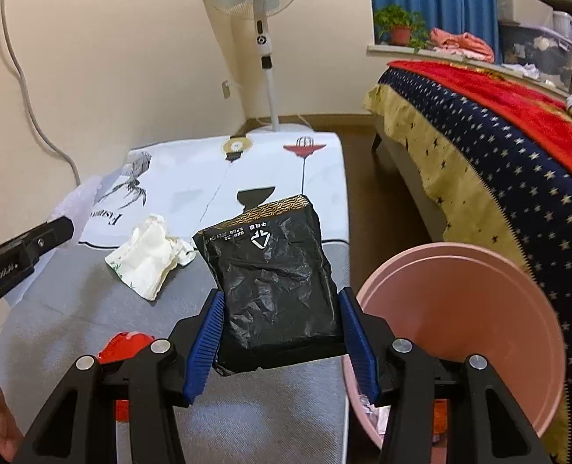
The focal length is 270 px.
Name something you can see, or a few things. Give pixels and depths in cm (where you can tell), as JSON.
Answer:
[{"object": "star-patterned cover", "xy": [544, 188]}, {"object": "crumpled white paper wrapper", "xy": [150, 258], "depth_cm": 29.7}, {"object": "pink bin", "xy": [478, 293], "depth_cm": 26.6}, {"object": "standing fan", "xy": [255, 9], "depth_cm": 90.8}, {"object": "crinkled black foil packet", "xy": [277, 280], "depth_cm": 12.2}, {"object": "grey tablecloth", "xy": [259, 446], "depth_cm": 14.0}]

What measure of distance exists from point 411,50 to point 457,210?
130.5 centimetres

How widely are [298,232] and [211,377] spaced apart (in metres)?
0.142

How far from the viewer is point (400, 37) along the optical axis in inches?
49.22

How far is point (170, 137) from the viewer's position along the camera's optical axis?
0.745 m

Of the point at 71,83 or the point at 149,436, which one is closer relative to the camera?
the point at 149,436

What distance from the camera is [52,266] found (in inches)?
11.96

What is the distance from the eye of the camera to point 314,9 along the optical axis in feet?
3.437

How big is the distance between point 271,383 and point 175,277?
0.527 feet

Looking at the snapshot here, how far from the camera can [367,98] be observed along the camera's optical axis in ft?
3.370

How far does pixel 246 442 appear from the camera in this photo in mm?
143

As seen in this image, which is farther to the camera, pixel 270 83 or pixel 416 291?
pixel 270 83

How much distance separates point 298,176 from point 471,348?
1.212 ft

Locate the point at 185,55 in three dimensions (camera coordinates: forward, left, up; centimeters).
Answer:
(76.4, 35.9, 63.6)

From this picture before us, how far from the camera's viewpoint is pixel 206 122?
39.25 inches

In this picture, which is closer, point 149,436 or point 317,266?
point 149,436

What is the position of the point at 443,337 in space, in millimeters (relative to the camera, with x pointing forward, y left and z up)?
(331, -236, -159)

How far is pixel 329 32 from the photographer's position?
1133 millimetres
